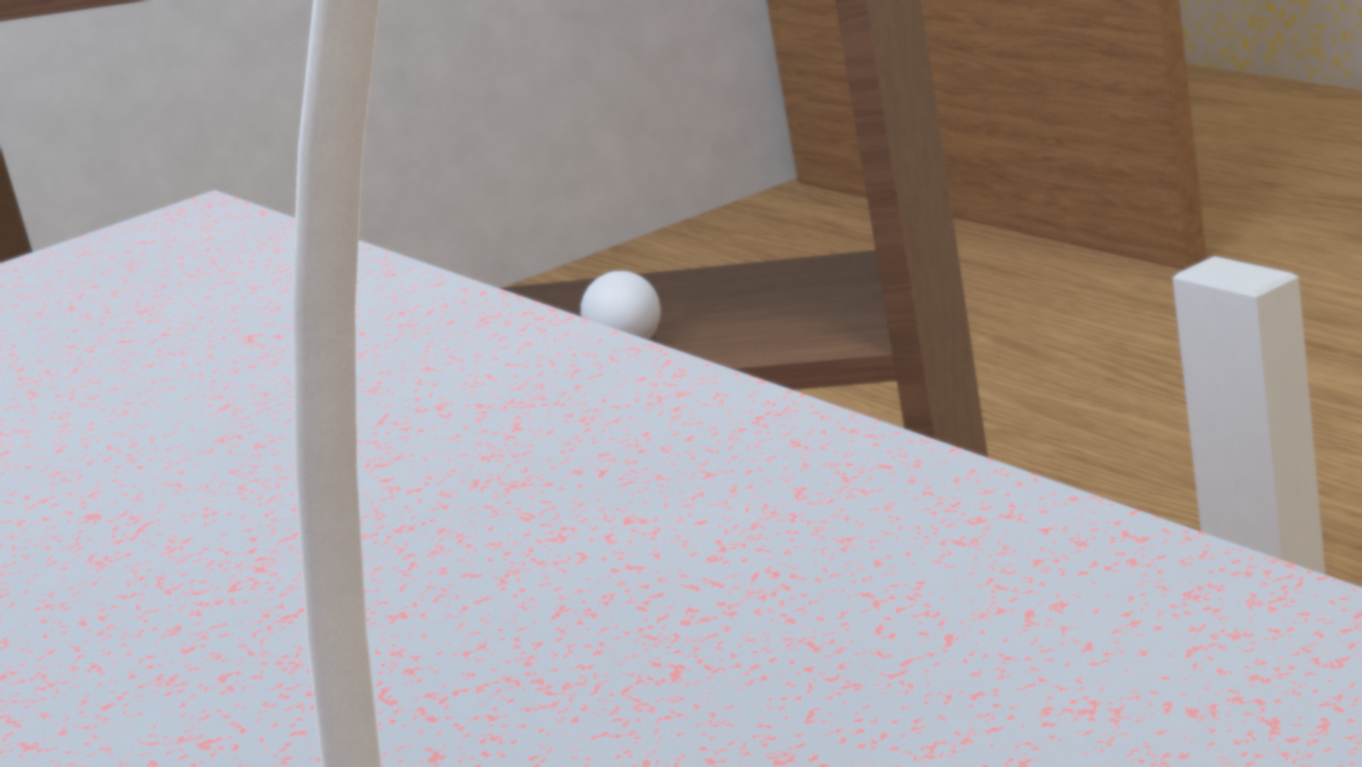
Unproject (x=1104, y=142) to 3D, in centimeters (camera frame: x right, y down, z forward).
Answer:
(56.1, -31.9, 304.9)

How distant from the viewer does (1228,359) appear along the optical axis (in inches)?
77.80

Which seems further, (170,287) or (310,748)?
(170,287)

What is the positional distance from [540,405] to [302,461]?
1.548ft

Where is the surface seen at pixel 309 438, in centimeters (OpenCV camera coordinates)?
(-4.8, 0.7, 29.9)

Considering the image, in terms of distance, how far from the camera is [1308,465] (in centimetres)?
200.5

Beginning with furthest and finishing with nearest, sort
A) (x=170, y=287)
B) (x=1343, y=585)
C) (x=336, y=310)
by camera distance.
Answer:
(x=170, y=287) → (x=1343, y=585) → (x=336, y=310)

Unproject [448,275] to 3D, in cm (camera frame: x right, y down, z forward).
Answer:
(-9.3, -4.3, 92.3)

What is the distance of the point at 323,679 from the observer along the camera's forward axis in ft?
1.018

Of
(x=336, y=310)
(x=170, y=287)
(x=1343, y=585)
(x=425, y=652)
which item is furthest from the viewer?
(x=170, y=287)

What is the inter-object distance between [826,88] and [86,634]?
9.605 ft

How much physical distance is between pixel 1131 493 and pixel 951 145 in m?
0.998

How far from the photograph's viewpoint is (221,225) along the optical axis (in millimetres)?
1056

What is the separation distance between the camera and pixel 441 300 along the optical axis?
0.896 m

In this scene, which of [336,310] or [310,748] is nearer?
[336,310]

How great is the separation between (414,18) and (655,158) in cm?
46.6

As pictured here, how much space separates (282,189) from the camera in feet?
10.653

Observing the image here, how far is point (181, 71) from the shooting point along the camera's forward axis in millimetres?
3131

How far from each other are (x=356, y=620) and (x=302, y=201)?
0.058 m

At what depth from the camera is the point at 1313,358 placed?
8.778ft

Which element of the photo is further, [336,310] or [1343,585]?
[1343,585]

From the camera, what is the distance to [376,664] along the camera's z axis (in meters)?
0.619

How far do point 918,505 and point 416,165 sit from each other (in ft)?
9.059
